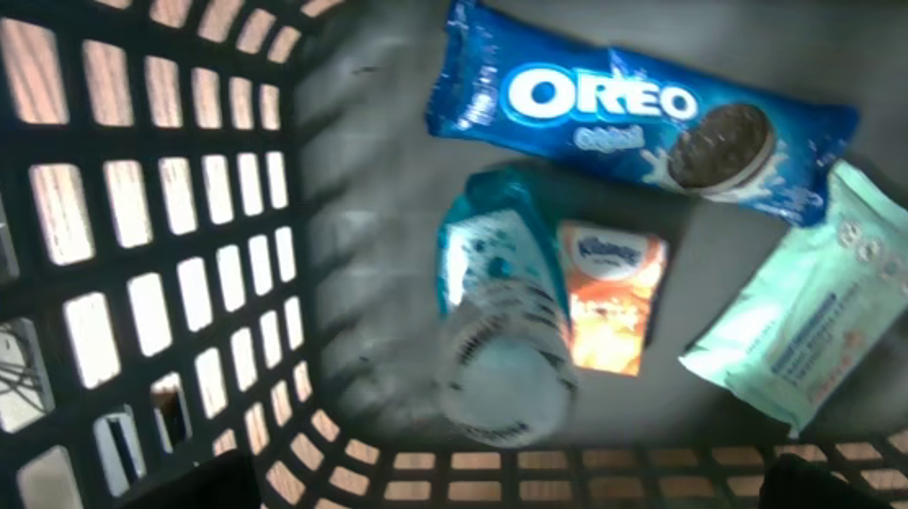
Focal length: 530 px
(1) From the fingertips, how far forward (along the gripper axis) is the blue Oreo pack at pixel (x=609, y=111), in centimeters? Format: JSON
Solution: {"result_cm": 19}
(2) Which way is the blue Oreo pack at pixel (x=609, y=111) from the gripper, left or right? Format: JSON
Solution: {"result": "right"}
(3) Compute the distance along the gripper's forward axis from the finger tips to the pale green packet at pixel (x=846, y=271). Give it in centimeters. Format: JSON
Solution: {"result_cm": 17}
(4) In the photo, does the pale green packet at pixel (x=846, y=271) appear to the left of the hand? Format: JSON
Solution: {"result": false}
